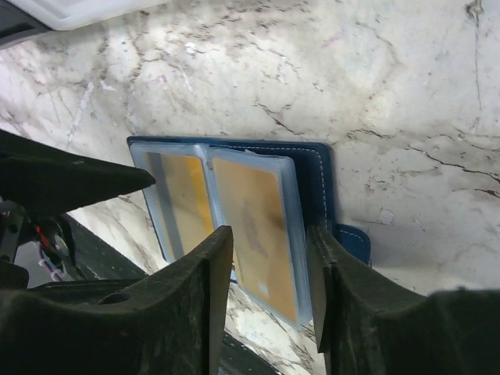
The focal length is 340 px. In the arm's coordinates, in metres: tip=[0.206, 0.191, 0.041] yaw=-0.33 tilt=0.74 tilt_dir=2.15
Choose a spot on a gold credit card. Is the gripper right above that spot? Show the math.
Gold credit card: pixel (248, 185)
Going straight down, the gripper lands at: (287, 219)
Error right in the picture ≈ -0.025 m
Error up in the picture ≈ 0.009 m
Picture right, in the arm's axes = (cos(yaw), sin(yaw)) = (cos(-0.33), sin(-0.33)) = (0.946, -0.324)
Picture up, in the arm's axes = (-sin(yaw), cos(yaw)) = (0.324, 0.946)
Move = error right × picture right + error up × picture up = -0.025 × (0.946, -0.324) + 0.009 × (0.324, 0.946) = (-0.021, 0.017) m
Goal = tip + move = (0.206, 0.191) + (-0.021, 0.017) = (0.185, 0.208) m
Length of the move = √((-0.021)² + 0.017²) = 0.027 m
Lined up (within 0.02 m)? 0.027 ≥ 0.02, so no
